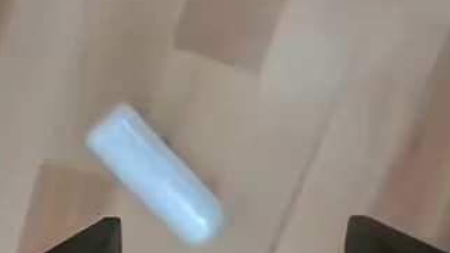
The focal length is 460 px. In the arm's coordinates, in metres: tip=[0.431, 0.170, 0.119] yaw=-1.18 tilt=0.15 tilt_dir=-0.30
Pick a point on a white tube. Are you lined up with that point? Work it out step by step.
White tube: at (155, 174)
Spot straight below the gripper: (188, 132)
Gap right in the picture ≈ -0.017 m
Gap up in the picture ≈ -0.016 m
Picture right, in the arm's axes = (cos(yaw), sin(yaw)) = (cos(-1.18), sin(-1.18)) = (0.381, -0.925)
Picture up, in the arm's axes = (-sin(yaw), cos(yaw)) = (0.925, 0.381)
Move = gap right · picture right + gap up · picture up = -0.017 · (0.381, -0.925) + (-0.016) · (0.925, 0.381) = (-0.021, 0.010) m
Target = tip + move = (0.431, 0.170) + (-0.021, 0.010) = (0.410, 0.180) m
Distance to move = √((-0.021)² + 0.010²) = 0.023 m
Lined up (within 0.02 m)? 0.023 ≥ 0.02, so no
